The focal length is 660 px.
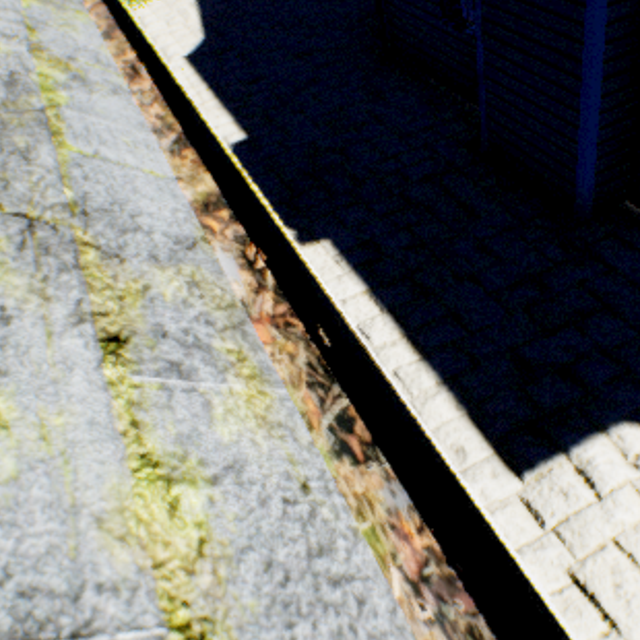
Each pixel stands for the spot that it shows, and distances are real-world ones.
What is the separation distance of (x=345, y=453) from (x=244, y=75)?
11.7 meters

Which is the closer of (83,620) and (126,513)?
(83,620)

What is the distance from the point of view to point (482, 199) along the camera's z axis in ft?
24.9

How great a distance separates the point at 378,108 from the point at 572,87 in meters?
4.15

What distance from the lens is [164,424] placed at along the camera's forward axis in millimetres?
939

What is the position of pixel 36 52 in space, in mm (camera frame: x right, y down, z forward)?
(-879, -847, 2243)

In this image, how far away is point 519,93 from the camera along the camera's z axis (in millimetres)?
7126

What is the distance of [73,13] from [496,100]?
573cm

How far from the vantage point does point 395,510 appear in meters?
1.16

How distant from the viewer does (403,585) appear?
3.45 feet

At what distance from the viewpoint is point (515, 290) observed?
6316 millimetres

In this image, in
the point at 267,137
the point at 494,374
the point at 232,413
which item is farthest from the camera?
the point at 267,137

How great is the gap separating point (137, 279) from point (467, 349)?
4923mm

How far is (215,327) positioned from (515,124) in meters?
7.08

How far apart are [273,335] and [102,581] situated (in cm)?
92

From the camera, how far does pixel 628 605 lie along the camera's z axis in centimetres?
392

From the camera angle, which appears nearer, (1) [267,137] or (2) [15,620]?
(2) [15,620]

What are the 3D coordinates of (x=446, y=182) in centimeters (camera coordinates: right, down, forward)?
(160, -169, 801)

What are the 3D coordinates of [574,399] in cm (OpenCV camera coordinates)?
(211, 65, 518)

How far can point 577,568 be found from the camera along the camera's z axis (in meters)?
4.18

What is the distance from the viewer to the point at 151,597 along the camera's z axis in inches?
27.5

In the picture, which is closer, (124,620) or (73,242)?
(124,620)

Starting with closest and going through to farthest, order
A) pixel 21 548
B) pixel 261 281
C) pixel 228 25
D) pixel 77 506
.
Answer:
1. pixel 21 548
2. pixel 77 506
3. pixel 261 281
4. pixel 228 25
